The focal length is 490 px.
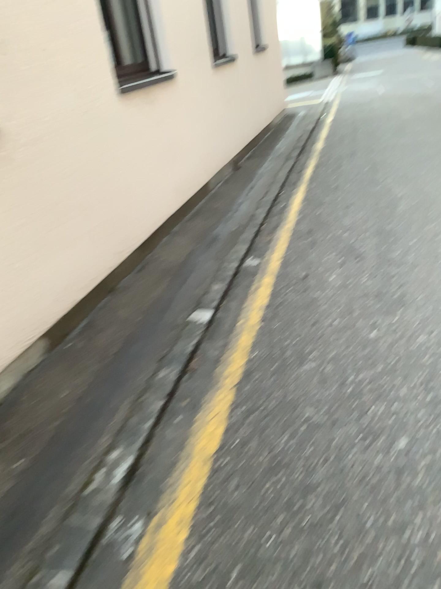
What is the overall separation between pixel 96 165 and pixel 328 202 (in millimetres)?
2211

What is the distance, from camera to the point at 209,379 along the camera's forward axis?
225cm

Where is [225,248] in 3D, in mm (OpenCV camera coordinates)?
(42, -294, 3646)

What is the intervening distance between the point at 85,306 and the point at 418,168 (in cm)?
365

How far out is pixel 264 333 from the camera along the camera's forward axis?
253 centimetres

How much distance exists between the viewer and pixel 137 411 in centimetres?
203

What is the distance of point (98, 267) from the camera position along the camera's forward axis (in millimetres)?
3014

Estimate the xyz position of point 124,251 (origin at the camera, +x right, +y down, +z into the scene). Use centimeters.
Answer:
(-65, -25, 333)

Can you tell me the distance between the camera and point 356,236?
3543 millimetres

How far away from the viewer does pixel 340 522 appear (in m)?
1.46

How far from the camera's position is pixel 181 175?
4469 millimetres

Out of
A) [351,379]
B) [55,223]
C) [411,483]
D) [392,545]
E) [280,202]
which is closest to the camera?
[392,545]

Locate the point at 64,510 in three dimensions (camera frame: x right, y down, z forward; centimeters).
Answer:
(-51, 73, 161)

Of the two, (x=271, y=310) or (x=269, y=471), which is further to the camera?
(x=271, y=310)

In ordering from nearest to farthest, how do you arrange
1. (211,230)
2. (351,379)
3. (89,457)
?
(89,457) < (351,379) < (211,230)

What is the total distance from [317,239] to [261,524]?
246 cm

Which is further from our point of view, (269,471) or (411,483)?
(269,471)

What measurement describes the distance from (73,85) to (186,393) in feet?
6.03

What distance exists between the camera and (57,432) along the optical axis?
1.97 meters

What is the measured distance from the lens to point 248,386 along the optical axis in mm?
2146

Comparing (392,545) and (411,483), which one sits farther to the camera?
(411,483)

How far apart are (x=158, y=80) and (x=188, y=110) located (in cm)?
80

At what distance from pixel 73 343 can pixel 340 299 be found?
147 centimetres
